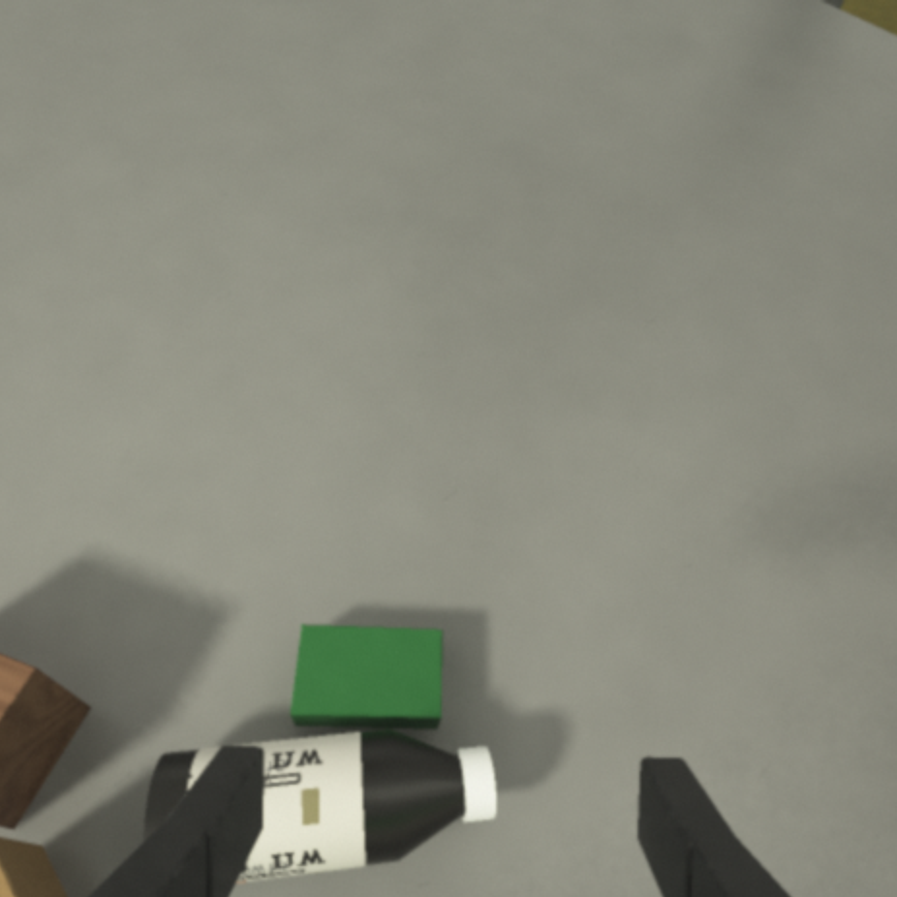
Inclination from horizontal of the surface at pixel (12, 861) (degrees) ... 90
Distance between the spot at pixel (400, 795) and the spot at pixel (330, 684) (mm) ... 67
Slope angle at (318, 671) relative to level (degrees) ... 0
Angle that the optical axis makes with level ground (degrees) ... 56
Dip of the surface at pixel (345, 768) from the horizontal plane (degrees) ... 19
